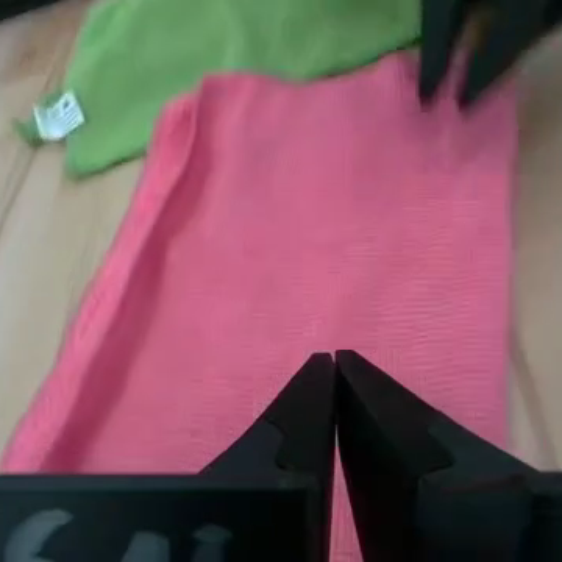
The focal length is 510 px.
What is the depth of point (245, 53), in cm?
24.9
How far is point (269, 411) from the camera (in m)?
0.08
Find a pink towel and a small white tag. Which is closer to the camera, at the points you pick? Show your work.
Pink towel: at (314, 241), depth ≈ 17.8 cm
Small white tag: at (56, 117), depth ≈ 26.3 cm
Depths: 17.8 < 26.3
Answer: pink towel
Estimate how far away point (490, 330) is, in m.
0.14
